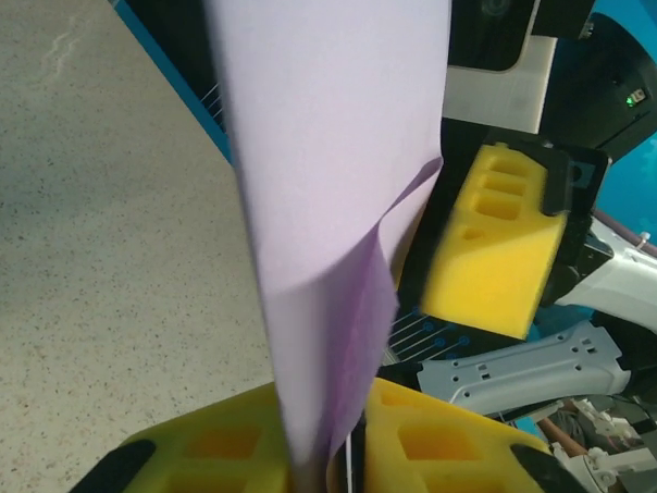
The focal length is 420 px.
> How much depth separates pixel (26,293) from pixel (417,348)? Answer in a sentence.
Measured from the camera, pixel (417,348) sits behind pixel (26,293) by 46 centimeters.
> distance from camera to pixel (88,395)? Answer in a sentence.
From the lens, pixel (88,395) is about 33 centimeters away.
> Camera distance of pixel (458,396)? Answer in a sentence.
As far as I can tell, pixel (458,396) is 42 centimeters from the camera.
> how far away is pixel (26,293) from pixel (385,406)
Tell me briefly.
Straight-line distance, pixel (385,406) to pixel (26,293): 36 centimeters.
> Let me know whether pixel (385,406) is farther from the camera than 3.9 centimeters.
Yep.
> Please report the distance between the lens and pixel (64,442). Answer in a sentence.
The distance between the lens and pixel (64,442) is 30 centimeters.
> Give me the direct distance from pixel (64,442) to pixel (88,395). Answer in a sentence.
As the crow flies, pixel (64,442) to pixel (88,395) is 4 centimeters.
